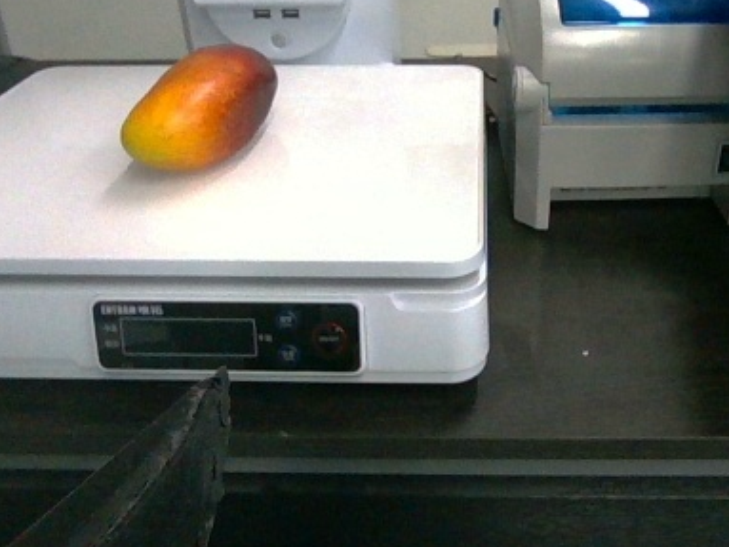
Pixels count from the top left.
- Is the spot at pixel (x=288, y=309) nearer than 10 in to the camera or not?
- no
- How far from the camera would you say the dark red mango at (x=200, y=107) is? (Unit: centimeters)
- Depth: 43.1 cm.
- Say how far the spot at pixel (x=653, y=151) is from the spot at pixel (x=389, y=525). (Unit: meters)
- Around 0.292 m, point to point.
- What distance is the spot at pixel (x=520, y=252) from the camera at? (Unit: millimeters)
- That's 524 mm.
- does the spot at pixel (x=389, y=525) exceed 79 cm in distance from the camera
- no
